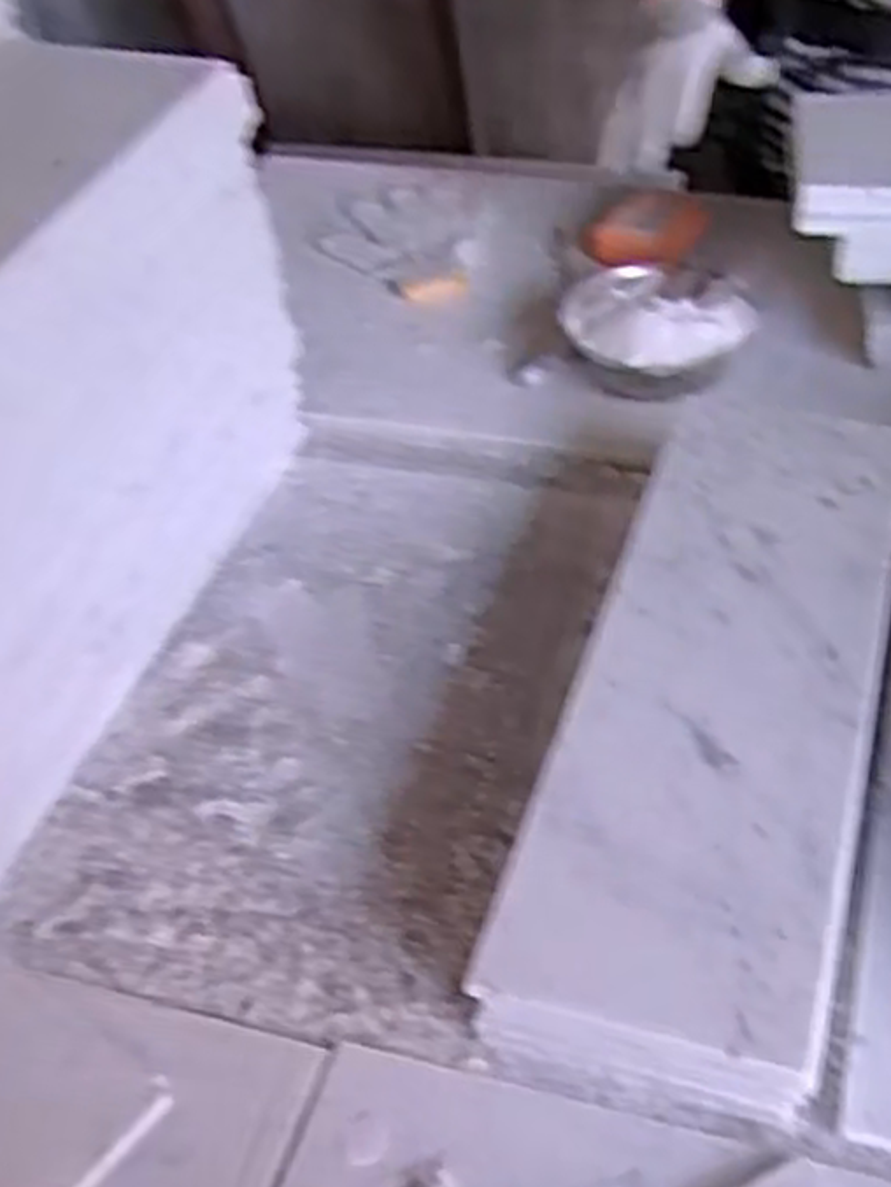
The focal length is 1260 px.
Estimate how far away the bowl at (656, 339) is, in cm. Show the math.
Edges: (556, 312), (756, 329)
True size: about 15.3 cm
Apparent size = sqrt((756 - 556)^2 + (329 - 312)^2) = 201 px
Depth = focal length * true size / apparent size = 1260 * 15.3 / 201 = 95.9 cm
